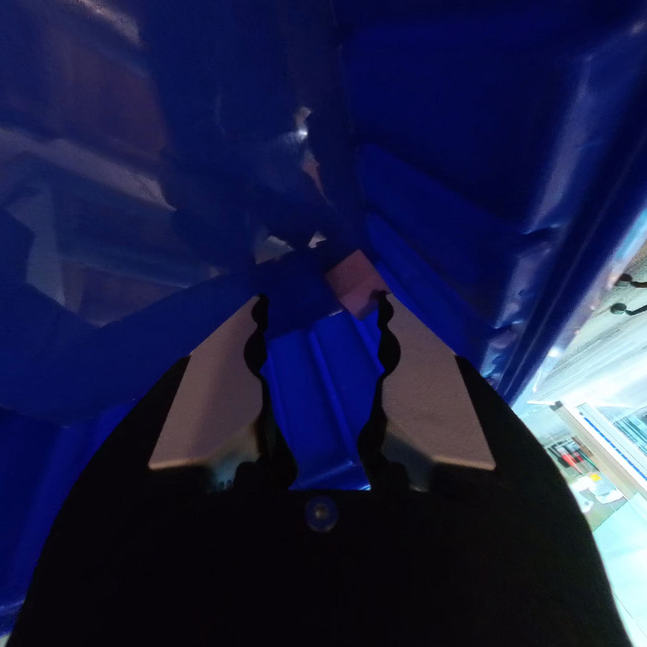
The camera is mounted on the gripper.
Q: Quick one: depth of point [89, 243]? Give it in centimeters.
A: 11.4 centimeters.
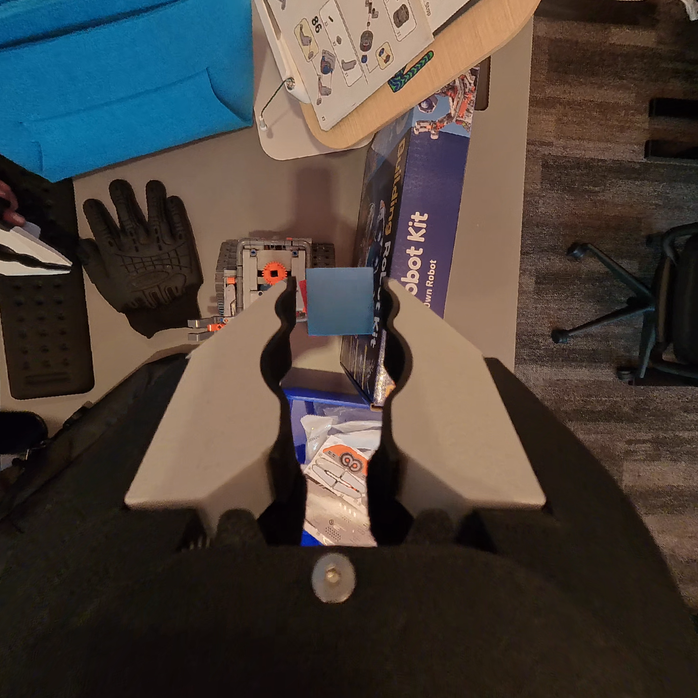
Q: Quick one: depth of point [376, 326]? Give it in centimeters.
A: 36.2 centimeters.
